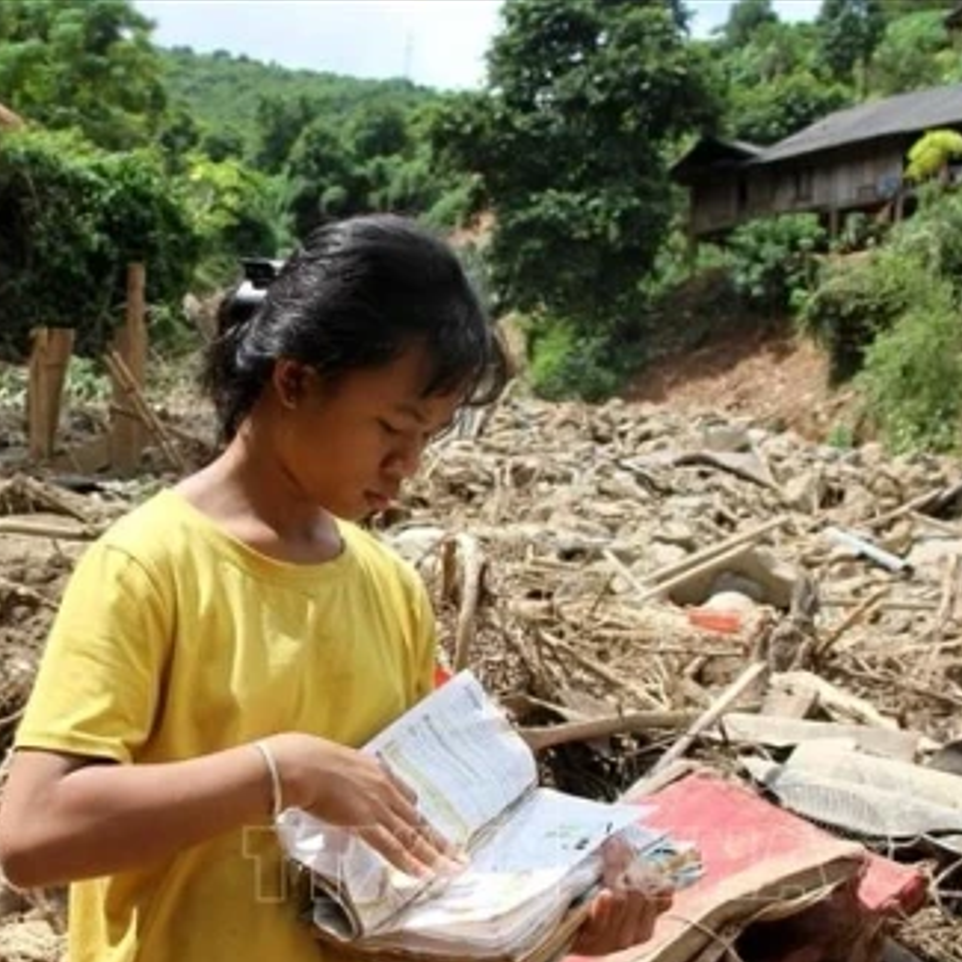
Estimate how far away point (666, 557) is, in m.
7.445
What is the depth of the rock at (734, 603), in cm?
620.7
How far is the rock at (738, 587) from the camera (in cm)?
657.0
